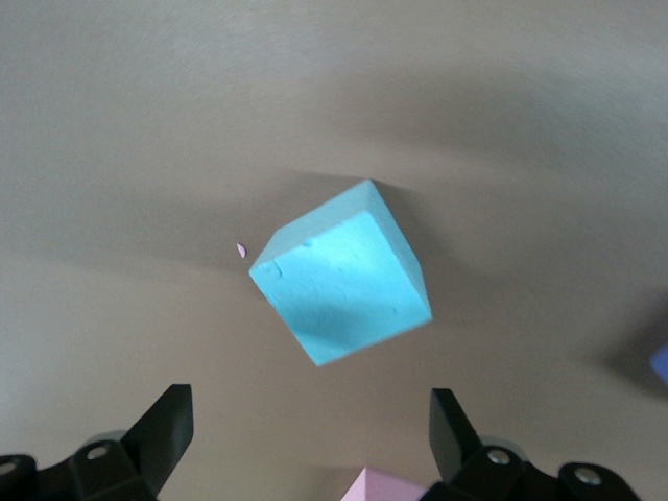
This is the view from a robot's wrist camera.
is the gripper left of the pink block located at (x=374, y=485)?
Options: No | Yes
Yes
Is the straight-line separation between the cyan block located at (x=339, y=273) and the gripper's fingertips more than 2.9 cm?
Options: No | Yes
Yes
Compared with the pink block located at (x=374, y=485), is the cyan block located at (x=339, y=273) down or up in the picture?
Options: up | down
up
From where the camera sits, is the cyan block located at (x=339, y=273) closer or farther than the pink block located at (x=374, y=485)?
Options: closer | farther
closer
